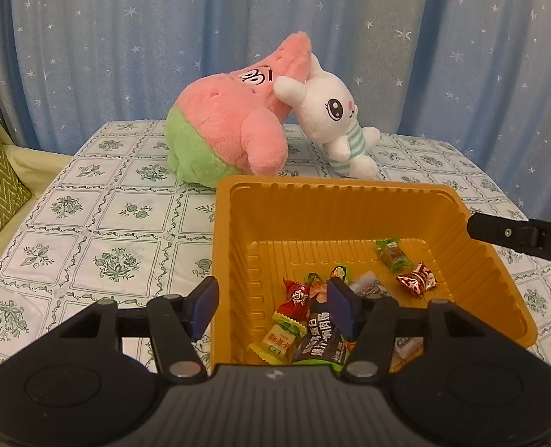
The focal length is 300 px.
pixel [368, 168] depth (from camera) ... 40.7 centimeters
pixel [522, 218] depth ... 41.7 centimeters
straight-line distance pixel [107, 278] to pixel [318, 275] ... 20.7 centimeters
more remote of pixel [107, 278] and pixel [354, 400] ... Pixel [107, 278]
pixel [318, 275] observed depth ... 29.0 centimeters
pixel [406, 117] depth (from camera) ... 67.6 centimeters
